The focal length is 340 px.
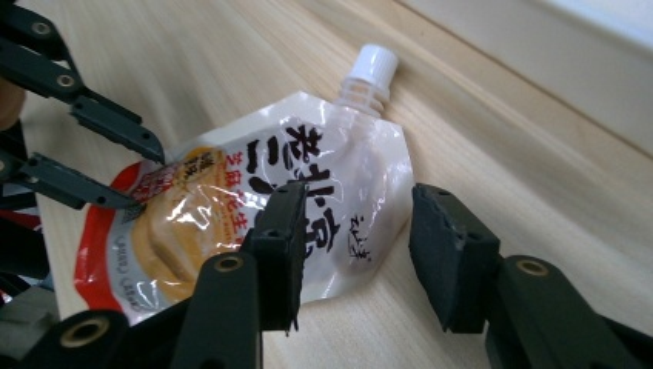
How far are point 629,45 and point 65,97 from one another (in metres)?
0.190

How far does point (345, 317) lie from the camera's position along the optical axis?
12.6cm

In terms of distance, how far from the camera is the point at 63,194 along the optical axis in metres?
0.140

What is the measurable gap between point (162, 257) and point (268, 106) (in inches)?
3.29

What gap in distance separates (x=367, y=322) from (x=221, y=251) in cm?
6.6

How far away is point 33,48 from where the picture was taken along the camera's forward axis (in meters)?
0.144

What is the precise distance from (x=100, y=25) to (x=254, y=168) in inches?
9.49

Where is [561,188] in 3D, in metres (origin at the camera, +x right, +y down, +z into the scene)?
(0.079, 0.001, 0.111)

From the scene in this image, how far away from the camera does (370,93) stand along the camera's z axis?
13.8 centimetres

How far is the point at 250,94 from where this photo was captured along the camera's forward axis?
0.595 ft

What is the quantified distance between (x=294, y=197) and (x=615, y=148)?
0.346ft

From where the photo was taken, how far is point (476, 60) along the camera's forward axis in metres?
0.136

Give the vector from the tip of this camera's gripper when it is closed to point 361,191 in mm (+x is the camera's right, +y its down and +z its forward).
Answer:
(5, -4, 19)

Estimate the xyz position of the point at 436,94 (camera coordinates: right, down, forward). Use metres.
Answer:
(0.046, -0.037, 0.138)

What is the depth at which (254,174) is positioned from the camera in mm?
142

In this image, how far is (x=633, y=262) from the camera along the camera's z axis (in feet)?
0.322

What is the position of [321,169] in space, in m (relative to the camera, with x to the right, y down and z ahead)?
(-0.002, -0.006, 0.138)

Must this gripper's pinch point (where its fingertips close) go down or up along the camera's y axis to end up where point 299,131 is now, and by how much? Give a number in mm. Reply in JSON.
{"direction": "up", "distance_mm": 30}

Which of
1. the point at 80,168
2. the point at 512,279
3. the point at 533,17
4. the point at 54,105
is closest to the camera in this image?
the point at 512,279

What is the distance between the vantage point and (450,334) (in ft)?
0.364

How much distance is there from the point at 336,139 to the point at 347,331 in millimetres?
75

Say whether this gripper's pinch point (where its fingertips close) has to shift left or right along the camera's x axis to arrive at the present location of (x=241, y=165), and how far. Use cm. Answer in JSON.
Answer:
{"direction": "left", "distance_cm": 4.6}

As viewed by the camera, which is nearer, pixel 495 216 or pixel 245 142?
pixel 495 216

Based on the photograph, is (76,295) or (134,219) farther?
(76,295)

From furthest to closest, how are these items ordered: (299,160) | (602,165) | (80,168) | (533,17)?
1. (80,168)
2. (299,160)
3. (602,165)
4. (533,17)

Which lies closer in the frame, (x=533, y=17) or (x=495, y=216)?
(x=533, y=17)

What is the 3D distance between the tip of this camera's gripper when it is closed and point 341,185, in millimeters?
23
